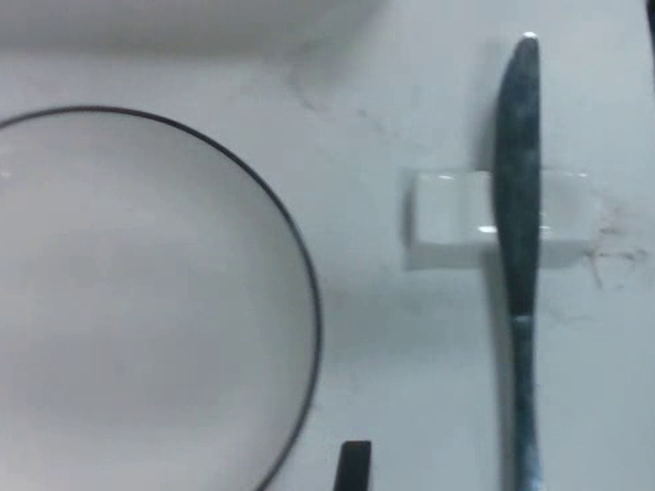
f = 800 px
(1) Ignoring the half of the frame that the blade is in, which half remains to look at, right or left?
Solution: Left
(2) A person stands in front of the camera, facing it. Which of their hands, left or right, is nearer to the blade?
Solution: Left
